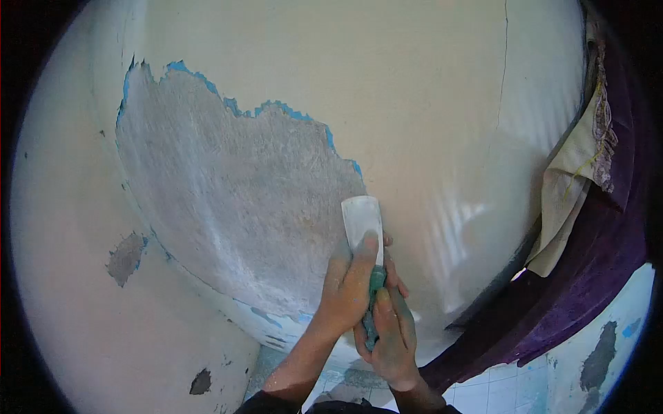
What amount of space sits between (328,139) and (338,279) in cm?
13.7

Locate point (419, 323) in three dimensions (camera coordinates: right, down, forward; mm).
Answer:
(194, 253, 423)

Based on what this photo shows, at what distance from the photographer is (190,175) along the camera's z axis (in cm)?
27.0

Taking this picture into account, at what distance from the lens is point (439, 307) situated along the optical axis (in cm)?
36.5

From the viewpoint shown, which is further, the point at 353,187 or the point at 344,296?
the point at 353,187

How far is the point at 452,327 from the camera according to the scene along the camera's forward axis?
42.8cm

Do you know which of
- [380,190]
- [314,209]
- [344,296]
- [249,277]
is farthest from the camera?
[249,277]

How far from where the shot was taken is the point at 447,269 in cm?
28.2

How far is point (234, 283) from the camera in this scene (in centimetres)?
51.4

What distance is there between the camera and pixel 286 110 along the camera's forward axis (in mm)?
183

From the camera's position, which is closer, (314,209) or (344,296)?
(344,296)

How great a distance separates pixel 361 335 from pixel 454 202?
17.8 centimetres

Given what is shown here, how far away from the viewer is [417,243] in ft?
0.830

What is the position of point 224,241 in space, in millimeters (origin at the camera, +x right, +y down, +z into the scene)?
(-219, 51, 373)

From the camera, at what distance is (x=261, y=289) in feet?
1.594

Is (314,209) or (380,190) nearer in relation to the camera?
(380,190)

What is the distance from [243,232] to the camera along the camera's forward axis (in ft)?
1.097

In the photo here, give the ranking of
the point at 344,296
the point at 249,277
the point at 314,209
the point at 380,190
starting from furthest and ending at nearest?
the point at 249,277
the point at 314,209
the point at 380,190
the point at 344,296

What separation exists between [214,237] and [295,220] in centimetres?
21.9

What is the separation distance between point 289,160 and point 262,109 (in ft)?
0.205

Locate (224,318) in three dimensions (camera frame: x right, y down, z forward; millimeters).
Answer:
(-561, 522, 868)

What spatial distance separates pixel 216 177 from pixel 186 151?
0.213 feet

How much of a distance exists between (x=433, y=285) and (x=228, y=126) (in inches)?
14.77
